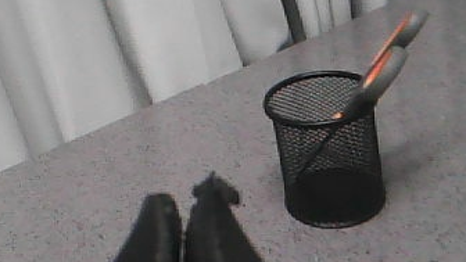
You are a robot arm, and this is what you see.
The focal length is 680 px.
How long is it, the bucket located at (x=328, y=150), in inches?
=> 4.9 inches
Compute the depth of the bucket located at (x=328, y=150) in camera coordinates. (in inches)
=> 20.2 inches
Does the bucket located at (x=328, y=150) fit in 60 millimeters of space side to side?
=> no
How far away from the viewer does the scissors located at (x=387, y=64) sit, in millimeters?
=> 485 millimeters
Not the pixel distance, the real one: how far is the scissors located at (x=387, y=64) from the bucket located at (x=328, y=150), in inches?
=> 3.1 inches
